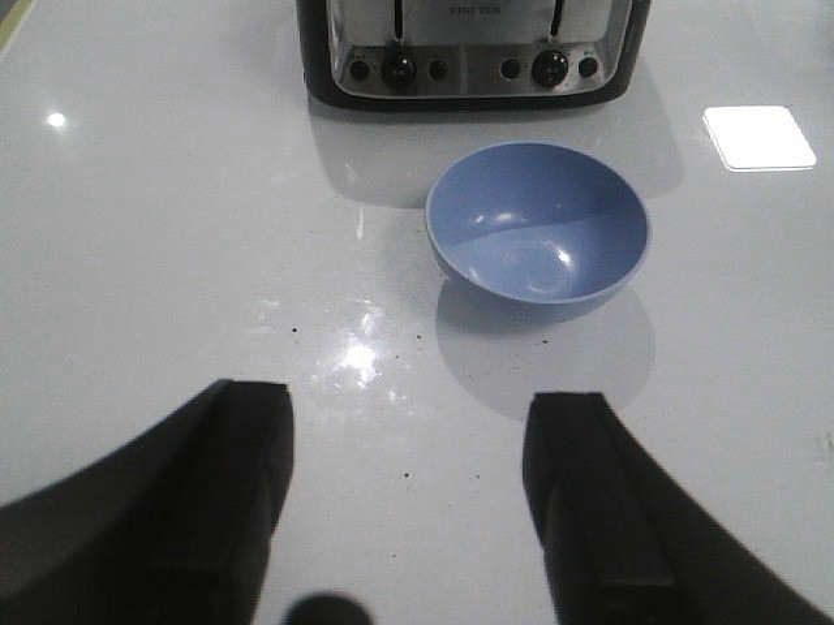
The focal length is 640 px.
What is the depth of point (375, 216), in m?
0.46
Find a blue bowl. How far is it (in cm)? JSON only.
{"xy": [537, 228], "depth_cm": 44.7}
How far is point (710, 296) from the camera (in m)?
0.42
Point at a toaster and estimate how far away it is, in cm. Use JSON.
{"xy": [378, 55], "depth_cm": 48.5}
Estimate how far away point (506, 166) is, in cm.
43.1
